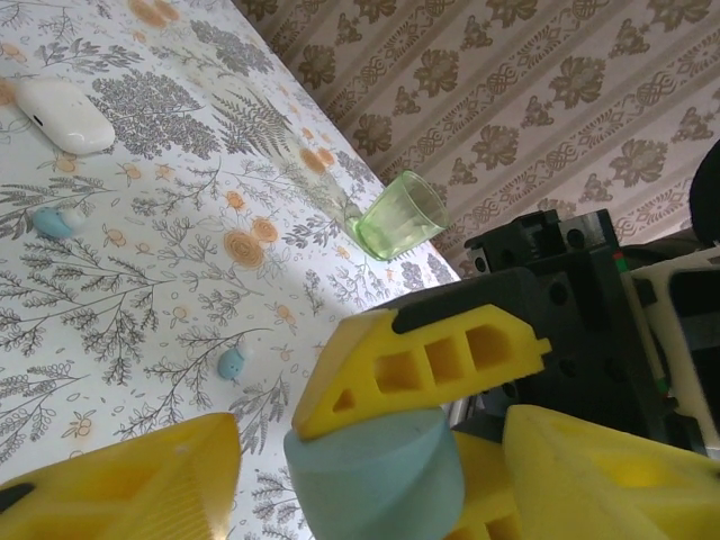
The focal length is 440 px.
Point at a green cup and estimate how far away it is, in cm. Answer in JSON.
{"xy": [408, 213], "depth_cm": 48.1}
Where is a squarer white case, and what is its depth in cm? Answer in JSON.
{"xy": [56, 106], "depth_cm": 30.0}
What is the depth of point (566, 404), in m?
0.131
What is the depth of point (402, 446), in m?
0.091
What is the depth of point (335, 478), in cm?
8.9
